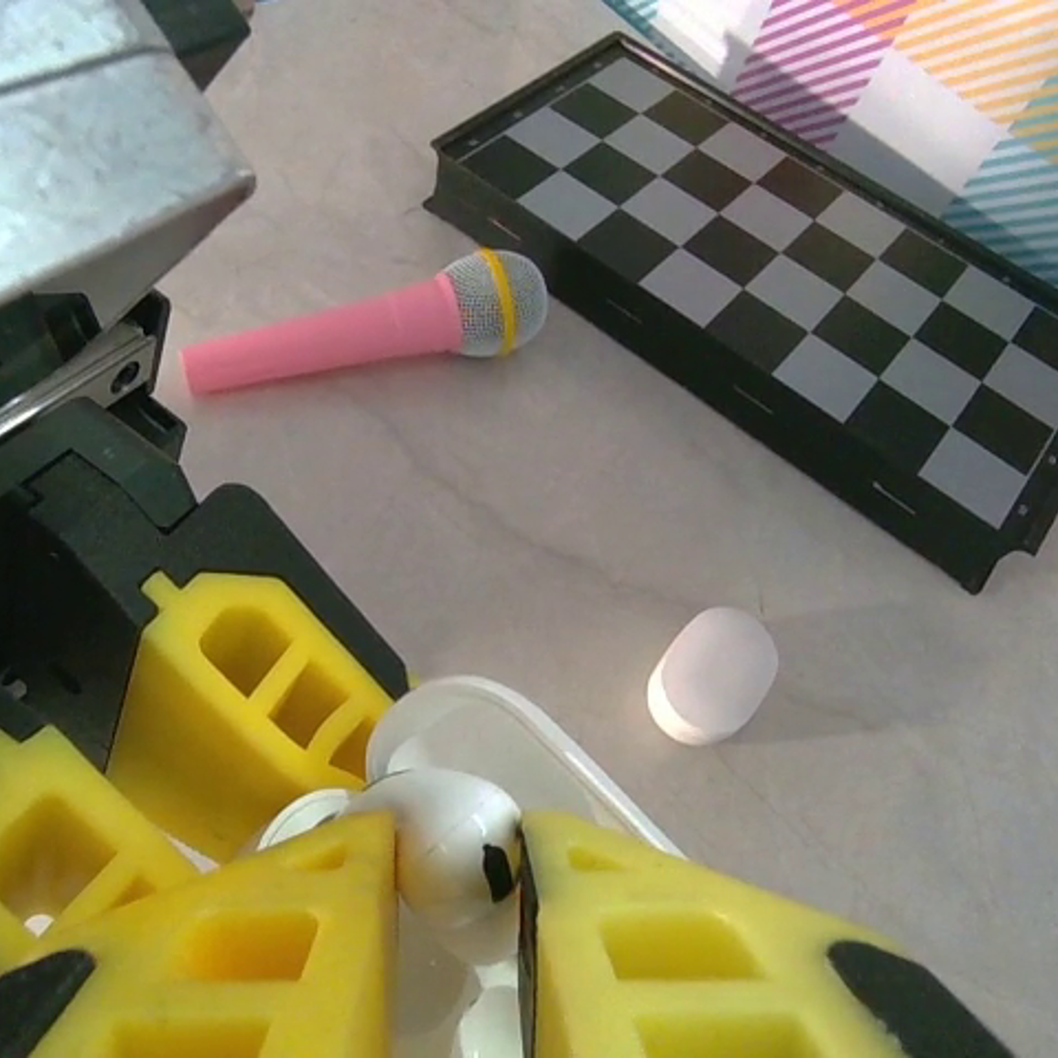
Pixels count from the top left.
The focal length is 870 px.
Operator: The direction from the white pebble to the pink microphone in the image: down or up?
Robot: up
Operator: In the robot's view, is the white pebble wider than 3.5 in?
Robot: nope
Operator: In the photo, is the white pebble right or left of the pink microphone?
Robot: right
